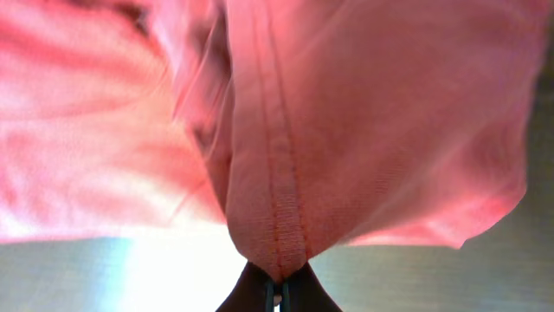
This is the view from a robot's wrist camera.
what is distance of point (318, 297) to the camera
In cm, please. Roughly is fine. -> 6
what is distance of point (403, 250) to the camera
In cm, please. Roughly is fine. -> 20
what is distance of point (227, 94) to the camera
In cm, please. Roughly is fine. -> 15
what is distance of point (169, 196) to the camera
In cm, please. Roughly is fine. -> 17
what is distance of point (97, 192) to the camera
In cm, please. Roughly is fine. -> 18
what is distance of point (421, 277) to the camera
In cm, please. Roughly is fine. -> 21
